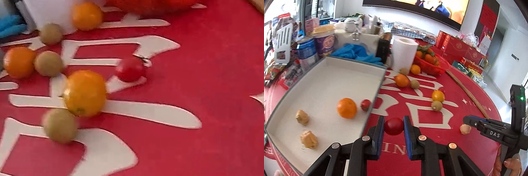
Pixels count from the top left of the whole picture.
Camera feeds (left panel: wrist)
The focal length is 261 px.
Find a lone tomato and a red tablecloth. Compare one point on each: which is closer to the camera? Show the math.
Lone tomato: pixel (130, 69), depth ≈ 20.0 cm
Red tablecloth: pixel (233, 157), depth ≈ 15.3 cm
Depths: 15.3 < 20.0
Answer: red tablecloth
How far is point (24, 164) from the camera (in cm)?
18.8
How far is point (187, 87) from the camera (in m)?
0.196
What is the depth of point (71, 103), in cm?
18.2
